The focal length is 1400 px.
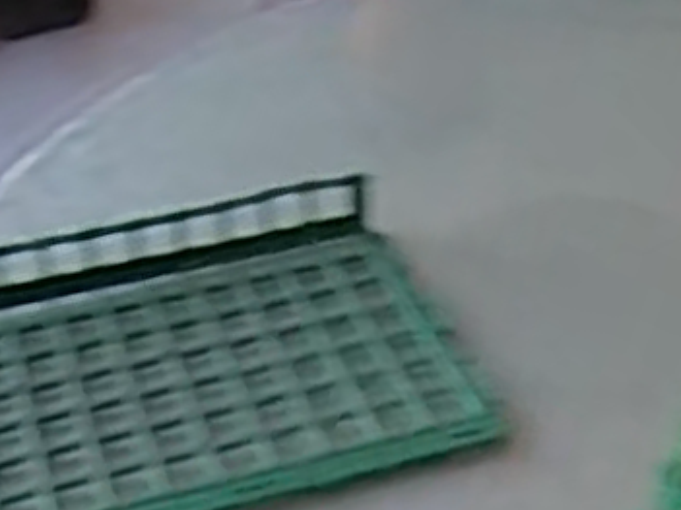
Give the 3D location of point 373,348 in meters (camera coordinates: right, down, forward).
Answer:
(0.016, 0.045, 0.676)

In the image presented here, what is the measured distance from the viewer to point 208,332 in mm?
692

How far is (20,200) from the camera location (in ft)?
2.65

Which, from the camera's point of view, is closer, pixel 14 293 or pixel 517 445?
pixel 517 445

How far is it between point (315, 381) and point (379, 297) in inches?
2.74

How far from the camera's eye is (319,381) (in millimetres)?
659

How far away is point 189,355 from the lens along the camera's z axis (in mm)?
677

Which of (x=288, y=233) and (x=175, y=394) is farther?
(x=288, y=233)

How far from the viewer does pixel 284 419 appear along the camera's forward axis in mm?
639

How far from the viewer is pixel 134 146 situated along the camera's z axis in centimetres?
88.4

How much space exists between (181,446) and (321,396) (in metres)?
0.07

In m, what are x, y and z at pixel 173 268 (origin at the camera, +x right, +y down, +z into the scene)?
(-0.089, 0.007, 0.746)

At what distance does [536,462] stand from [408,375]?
79 millimetres

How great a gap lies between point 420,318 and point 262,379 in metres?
0.09

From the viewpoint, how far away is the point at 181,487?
2.005ft

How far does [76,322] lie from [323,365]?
0.13m

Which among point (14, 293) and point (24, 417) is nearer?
point (24, 417)

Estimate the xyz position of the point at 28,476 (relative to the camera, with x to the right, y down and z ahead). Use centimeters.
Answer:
(-13.8, 9.7, 61.6)

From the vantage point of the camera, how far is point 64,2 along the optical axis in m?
2.61

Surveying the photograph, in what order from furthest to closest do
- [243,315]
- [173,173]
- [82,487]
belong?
[173,173] > [243,315] > [82,487]

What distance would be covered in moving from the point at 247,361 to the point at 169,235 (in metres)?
0.10

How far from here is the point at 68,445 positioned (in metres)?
0.63

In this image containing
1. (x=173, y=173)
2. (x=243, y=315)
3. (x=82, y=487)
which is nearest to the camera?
(x=82, y=487)
